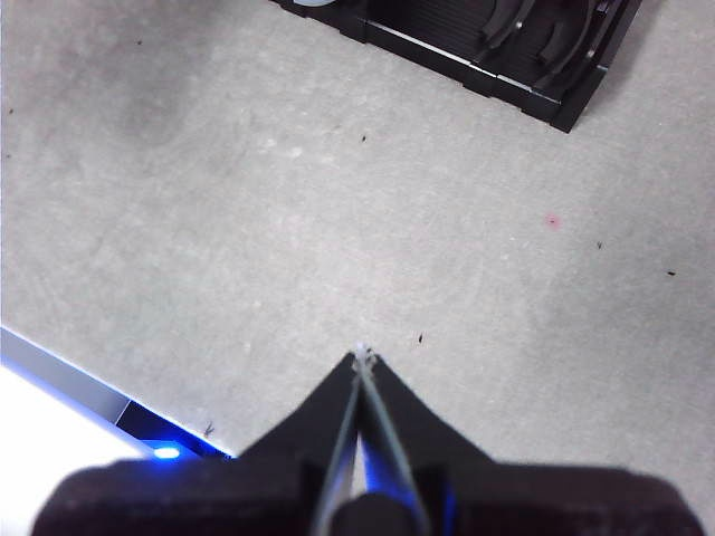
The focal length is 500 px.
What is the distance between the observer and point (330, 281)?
1.240 ft

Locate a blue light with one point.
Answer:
[169, 452]

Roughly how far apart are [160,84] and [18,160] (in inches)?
5.15

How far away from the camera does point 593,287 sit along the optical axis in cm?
36.6

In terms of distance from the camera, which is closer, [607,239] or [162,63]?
[607,239]

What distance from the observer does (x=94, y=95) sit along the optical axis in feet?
1.395

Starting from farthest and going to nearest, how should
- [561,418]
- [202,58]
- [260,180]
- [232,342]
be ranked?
[202,58] → [260,180] → [232,342] → [561,418]

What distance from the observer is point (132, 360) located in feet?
1.217

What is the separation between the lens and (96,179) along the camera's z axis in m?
0.407

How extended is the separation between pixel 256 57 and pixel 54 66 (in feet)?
0.577

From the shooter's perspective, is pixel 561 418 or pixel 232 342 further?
pixel 232 342

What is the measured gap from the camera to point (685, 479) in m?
0.333

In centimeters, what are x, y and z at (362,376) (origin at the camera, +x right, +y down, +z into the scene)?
(-0.1, 2.5, 11.3)

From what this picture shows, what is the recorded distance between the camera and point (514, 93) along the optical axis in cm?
39.4

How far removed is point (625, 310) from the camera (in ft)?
1.184

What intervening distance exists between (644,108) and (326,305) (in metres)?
0.292

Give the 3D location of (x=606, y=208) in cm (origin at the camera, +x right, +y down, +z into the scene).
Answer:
(18.0, -4.4, 38.0)

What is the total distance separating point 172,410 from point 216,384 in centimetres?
3.5
